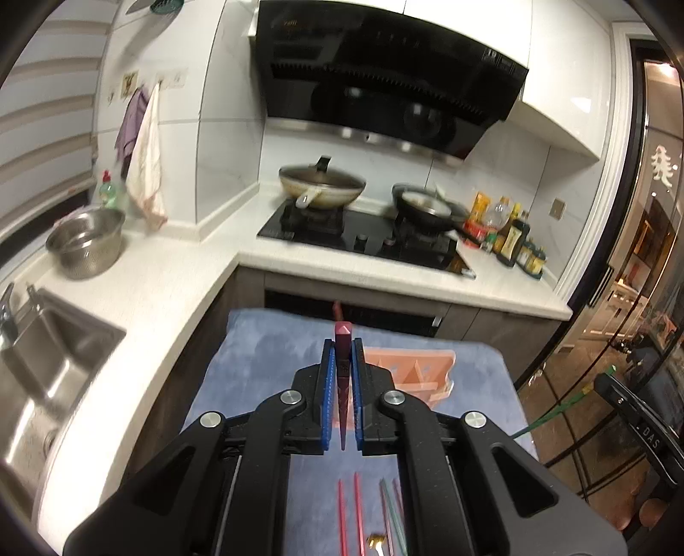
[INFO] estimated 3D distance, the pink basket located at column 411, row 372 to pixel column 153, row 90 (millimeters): 913
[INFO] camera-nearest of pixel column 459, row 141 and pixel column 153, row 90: pixel column 153, row 90
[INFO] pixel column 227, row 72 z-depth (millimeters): 532
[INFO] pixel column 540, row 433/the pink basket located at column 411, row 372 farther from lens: pixel column 540, row 433
